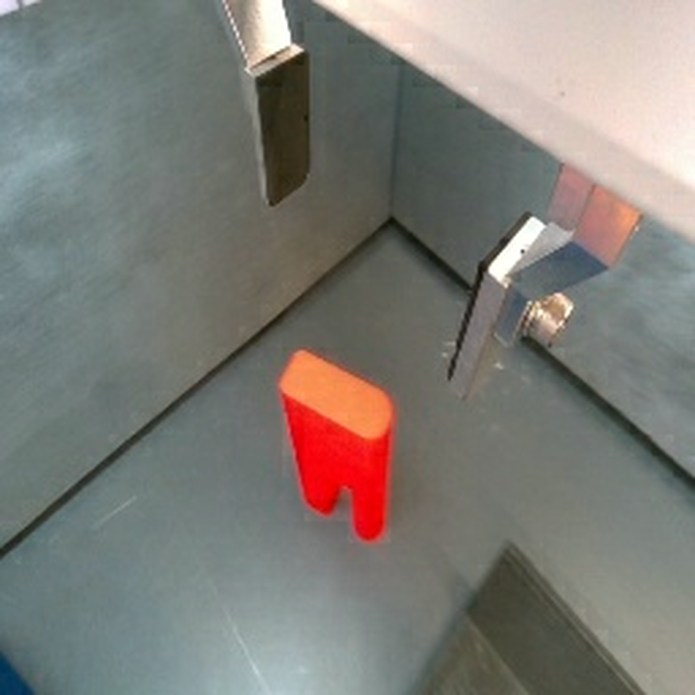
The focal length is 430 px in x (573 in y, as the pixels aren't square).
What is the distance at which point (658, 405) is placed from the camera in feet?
0.886

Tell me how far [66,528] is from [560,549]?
12.29 inches

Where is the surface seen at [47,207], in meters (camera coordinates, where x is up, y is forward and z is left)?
(0.068, 0.267, 0.185)

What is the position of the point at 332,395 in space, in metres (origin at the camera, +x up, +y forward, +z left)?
(-0.015, 0.192, 0.003)

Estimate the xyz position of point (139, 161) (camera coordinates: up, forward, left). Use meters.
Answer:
(0.097, 0.290, 0.137)

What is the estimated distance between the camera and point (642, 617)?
235mm

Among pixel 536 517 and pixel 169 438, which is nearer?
pixel 536 517

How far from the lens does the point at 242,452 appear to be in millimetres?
294

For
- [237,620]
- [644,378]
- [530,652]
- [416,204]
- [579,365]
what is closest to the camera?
[530,652]

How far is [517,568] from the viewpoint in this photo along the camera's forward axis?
8.55 inches

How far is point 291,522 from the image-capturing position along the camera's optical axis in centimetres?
27.0

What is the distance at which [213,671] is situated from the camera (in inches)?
9.18

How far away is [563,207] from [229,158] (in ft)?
0.896

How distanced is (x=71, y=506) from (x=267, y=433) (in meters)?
0.134

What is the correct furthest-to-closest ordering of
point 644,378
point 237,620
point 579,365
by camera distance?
point 579,365 → point 644,378 → point 237,620

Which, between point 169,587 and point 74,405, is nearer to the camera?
point 169,587

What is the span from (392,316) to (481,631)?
18.0cm

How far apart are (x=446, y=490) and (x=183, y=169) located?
246 mm

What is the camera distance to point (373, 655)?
0.765 feet

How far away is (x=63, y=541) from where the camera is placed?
0.890 ft

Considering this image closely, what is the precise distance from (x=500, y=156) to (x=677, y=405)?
169 mm

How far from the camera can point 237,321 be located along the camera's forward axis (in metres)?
0.326
